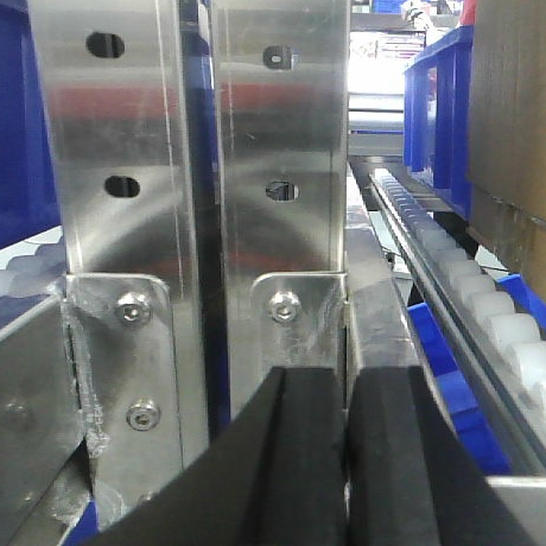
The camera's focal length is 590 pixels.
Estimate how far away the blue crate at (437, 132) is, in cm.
62.9
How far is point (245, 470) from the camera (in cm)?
7.8
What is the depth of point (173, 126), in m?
0.213
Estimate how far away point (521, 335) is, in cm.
33.5
